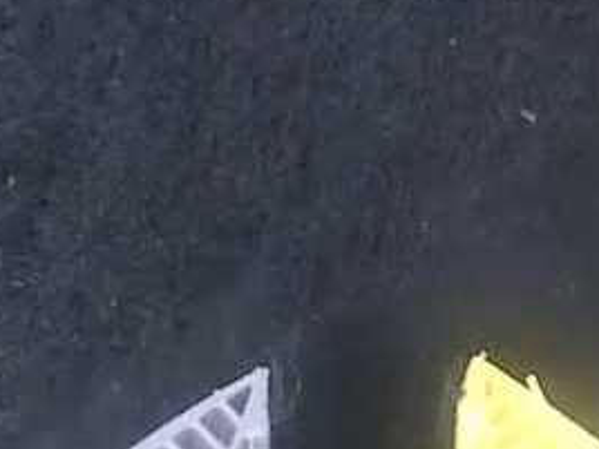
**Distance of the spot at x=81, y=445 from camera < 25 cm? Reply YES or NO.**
YES.

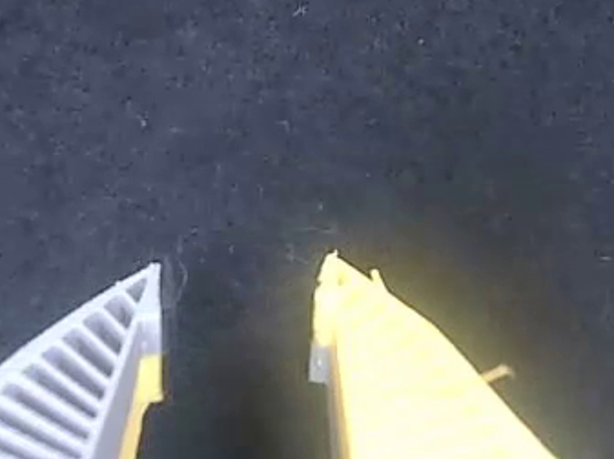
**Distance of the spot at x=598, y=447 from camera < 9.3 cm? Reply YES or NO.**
NO.

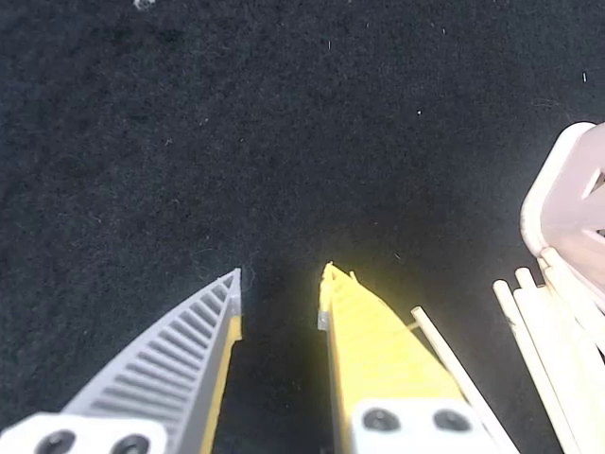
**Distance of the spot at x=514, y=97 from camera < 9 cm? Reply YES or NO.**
NO.

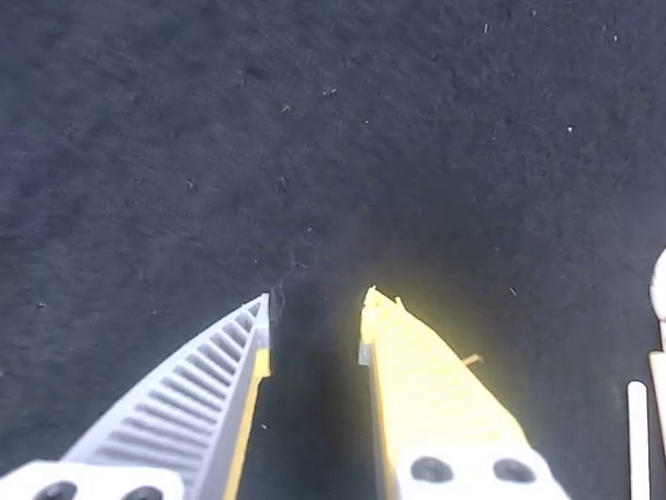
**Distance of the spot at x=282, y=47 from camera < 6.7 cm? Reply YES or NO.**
NO.

